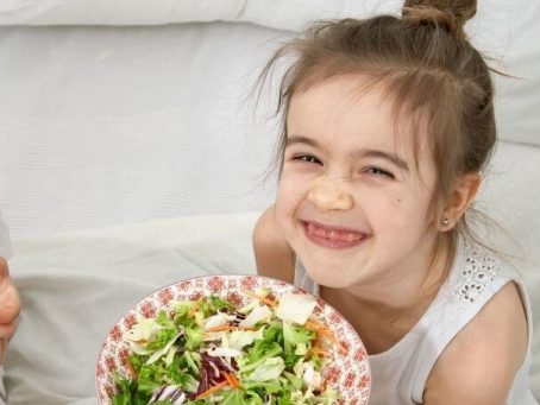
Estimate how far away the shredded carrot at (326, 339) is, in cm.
123.6
